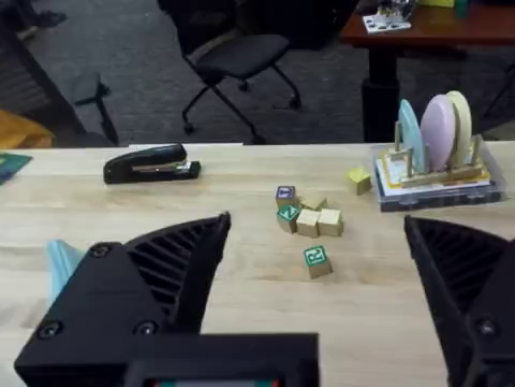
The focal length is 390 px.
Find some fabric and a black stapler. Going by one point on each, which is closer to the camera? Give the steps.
Fabric: at (10, 132), depth ≈ 130.4 cm
Black stapler: at (155, 165), depth ≈ 73.3 cm
Comparison: 73.3 < 130.4
Answer: black stapler
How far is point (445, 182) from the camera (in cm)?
60.8
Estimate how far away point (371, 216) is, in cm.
62.5
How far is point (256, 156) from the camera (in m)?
0.776
